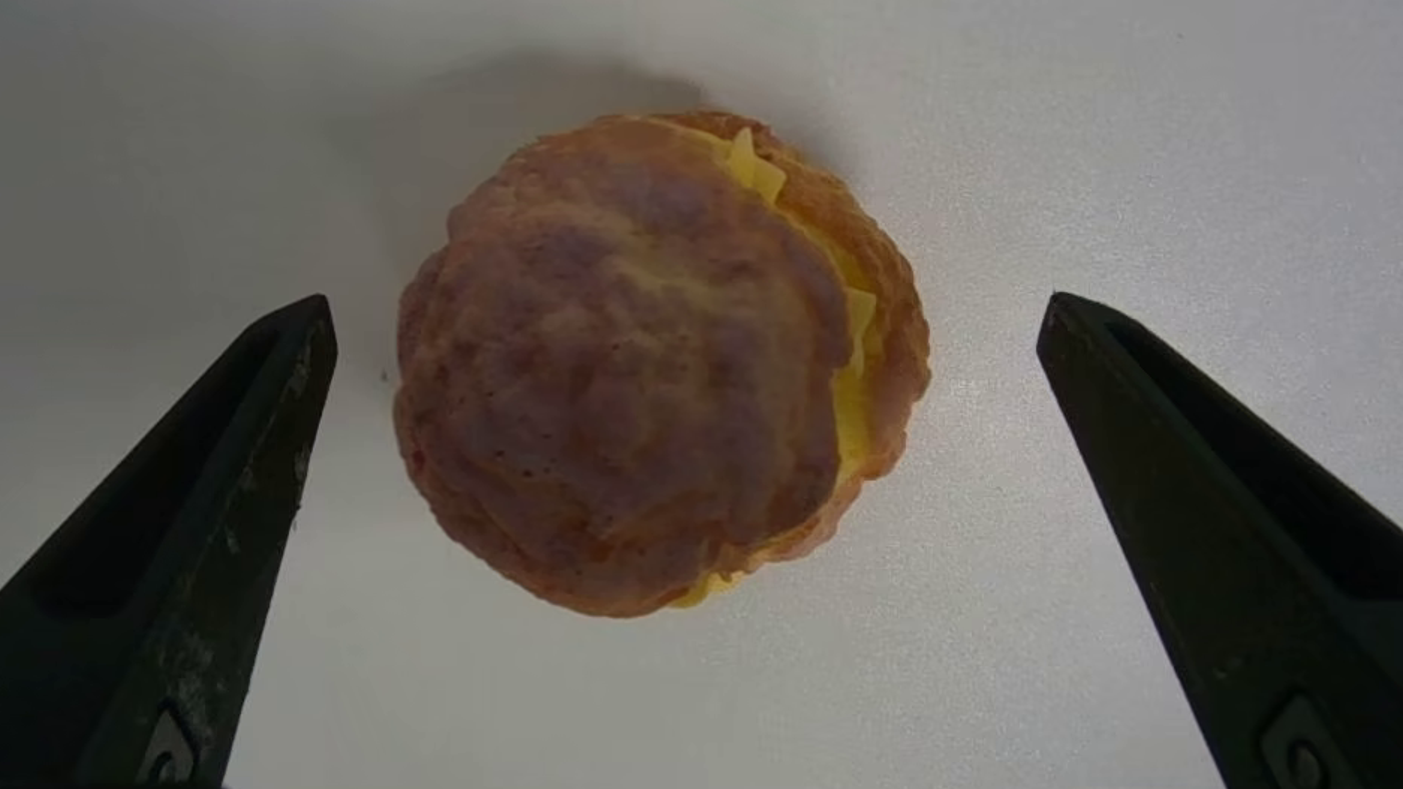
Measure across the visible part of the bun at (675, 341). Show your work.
Real size ≈ 7.3 cm
Opposite edges: (457, 542), (846, 186)
Size in the image = √((846 - 457)² + (542 - 186)²) = 527 px
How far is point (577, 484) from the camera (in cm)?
11.7
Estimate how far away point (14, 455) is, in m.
0.18
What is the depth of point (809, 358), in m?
0.12
